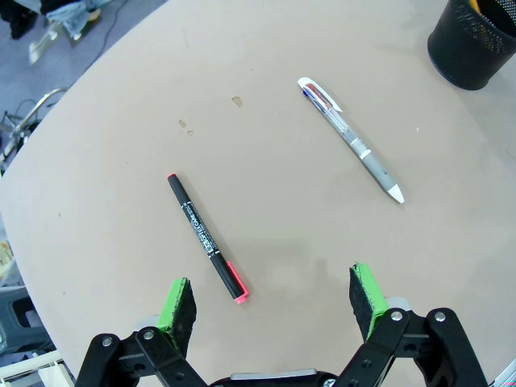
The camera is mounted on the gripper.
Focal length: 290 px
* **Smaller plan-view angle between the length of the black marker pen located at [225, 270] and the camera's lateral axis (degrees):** 57
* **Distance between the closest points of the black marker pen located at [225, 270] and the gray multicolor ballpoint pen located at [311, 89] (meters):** 0.138
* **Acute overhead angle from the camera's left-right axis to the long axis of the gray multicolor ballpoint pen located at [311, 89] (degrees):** 55
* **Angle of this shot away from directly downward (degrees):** 12
